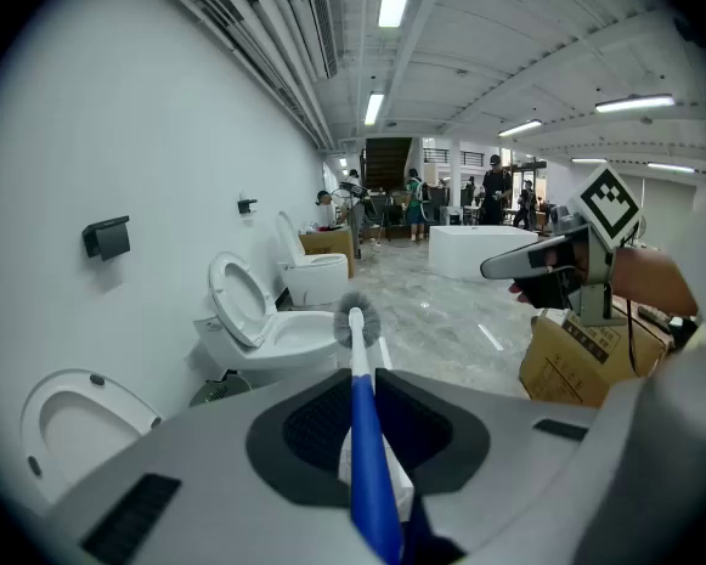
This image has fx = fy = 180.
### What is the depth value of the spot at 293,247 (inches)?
Estimated at 72.2 inches.

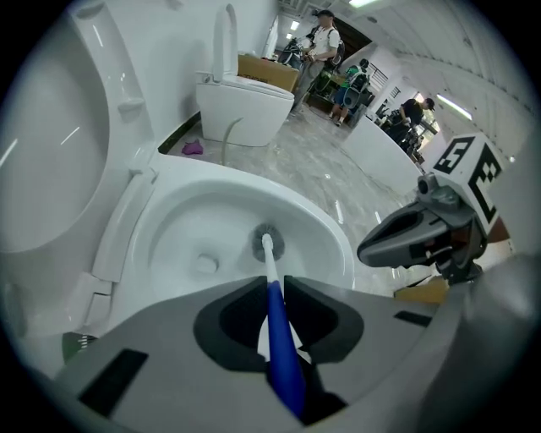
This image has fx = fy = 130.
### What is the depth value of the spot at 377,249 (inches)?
Estimated at 4.6 inches.

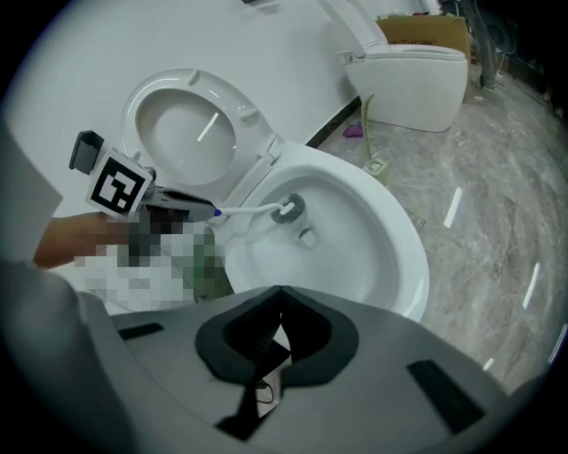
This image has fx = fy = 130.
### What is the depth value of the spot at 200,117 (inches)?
Estimated at 10.9 inches.

